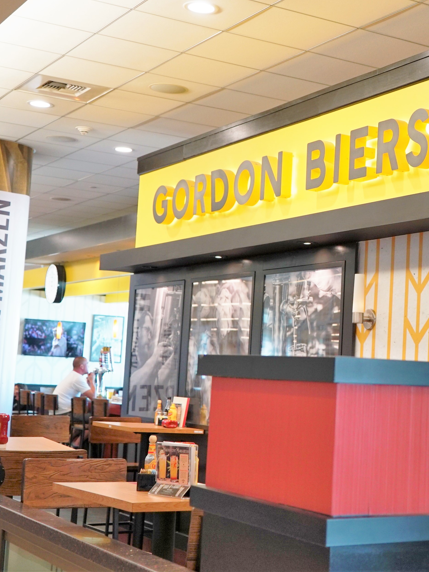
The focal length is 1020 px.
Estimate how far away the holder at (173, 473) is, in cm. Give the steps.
Edges: (174, 441), (174, 496)
Real size: about 20.8 cm
Size in the image = 496 - 441 = 55 px
Depth = focal length * real size / size in the image = 1020 * 20.8 / 55 = 385.7 cm
